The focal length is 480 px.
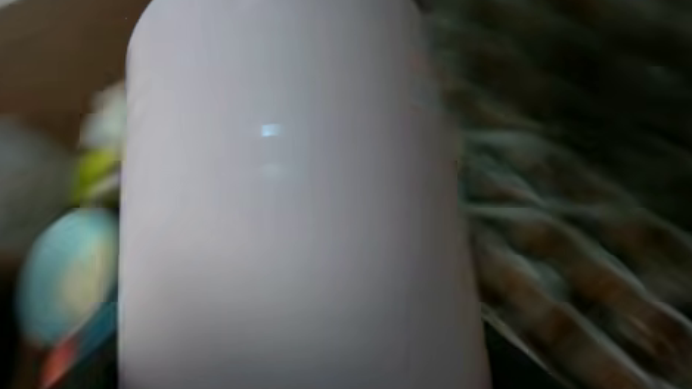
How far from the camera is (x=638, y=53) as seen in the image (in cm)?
33.2

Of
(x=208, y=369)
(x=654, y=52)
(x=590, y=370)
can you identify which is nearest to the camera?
(x=208, y=369)

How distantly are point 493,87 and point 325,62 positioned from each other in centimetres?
31.8

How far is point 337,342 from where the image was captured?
0.063m

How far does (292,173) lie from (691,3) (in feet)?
1.211

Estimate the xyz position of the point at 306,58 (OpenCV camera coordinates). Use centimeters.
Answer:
(-0.6, -2.1, 7.5)

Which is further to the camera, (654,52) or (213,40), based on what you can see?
(654,52)

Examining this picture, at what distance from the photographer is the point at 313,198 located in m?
0.068

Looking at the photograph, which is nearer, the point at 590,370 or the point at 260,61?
the point at 260,61

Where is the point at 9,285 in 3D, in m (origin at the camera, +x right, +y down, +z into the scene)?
(-0.391, 0.106, 0.527)

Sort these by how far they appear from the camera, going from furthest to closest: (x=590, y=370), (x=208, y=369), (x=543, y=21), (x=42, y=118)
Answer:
(x=42, y=118)
(x=543, y=21)
(x=590, y=370)
(x=208, y=369)

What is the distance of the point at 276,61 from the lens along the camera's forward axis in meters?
0.074

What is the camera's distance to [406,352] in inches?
2.59

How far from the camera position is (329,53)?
76 mm

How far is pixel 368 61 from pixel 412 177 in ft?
0.067

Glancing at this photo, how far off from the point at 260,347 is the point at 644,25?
371 millimetres

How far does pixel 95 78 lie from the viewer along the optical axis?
1.953 feet

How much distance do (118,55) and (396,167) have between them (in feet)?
2.038

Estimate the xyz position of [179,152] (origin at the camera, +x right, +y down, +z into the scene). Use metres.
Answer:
(-0.026, -0.007, 0.073)

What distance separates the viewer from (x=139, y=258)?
0.073 m

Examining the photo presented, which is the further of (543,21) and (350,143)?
(543,21)

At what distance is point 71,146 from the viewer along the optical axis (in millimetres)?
572

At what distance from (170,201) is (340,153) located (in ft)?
0.087
